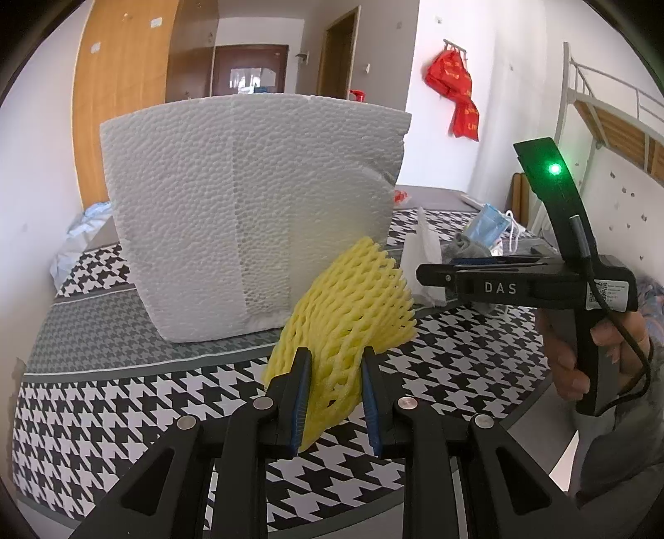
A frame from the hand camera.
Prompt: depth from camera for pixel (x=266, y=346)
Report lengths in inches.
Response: 7.1 inches

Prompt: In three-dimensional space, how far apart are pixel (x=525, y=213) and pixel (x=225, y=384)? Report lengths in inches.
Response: 105.8 inches

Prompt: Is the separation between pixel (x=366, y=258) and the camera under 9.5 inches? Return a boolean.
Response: True

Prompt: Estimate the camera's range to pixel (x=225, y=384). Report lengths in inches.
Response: 5.9 inches

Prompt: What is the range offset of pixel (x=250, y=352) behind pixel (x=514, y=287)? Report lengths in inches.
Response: 2.3 inches

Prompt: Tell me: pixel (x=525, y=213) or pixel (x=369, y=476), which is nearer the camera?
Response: Pixel (x=369, y=476)

